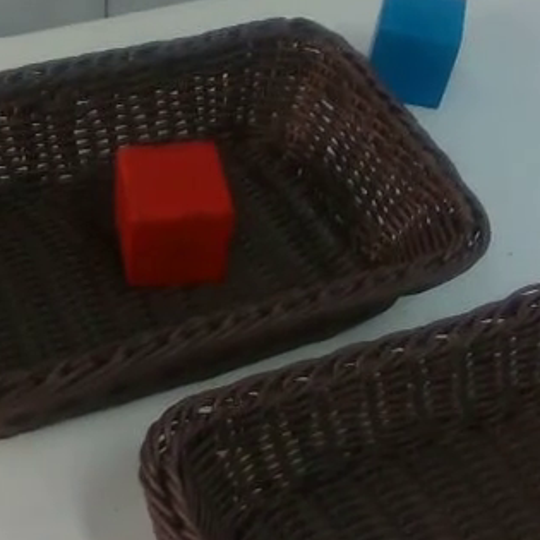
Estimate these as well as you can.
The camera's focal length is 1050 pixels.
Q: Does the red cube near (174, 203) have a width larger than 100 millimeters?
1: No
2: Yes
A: 1: No
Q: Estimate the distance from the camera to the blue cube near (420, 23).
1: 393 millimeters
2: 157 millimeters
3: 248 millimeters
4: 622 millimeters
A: 4: 622 millimeters
